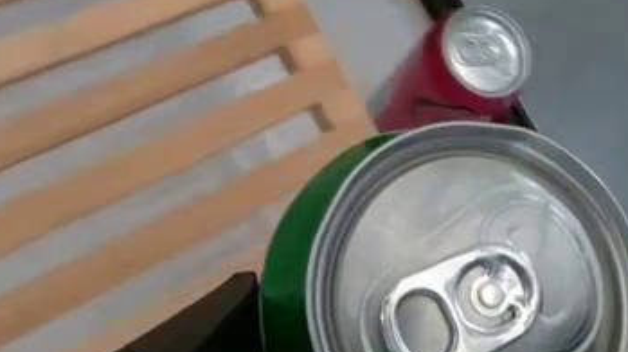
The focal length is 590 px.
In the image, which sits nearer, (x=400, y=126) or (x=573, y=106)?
(x=400, y=126)

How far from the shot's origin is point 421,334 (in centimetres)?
8.5

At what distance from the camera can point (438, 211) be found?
0.091 meters

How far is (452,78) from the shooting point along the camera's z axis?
32.5 cm

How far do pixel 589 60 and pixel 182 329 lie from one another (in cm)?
169.3

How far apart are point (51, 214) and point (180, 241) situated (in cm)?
4.4

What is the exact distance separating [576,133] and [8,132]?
4.888 feet

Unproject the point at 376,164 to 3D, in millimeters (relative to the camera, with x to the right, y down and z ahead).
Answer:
(10, -2, 92)

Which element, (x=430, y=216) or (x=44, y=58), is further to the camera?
(x=44, y=58)

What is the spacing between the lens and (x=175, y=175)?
0.765ft

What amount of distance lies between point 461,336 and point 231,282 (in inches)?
1.59

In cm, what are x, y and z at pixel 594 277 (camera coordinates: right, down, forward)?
(4.4, 1.6, 8.7)

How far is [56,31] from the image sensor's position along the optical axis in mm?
233

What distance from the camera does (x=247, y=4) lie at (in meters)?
0.265

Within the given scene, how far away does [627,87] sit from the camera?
1557 millimetres

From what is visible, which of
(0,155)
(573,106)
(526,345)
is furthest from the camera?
(573,106)

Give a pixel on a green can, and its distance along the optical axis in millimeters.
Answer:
(452, 306), 84 millimeters

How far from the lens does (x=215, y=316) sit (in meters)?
0.087
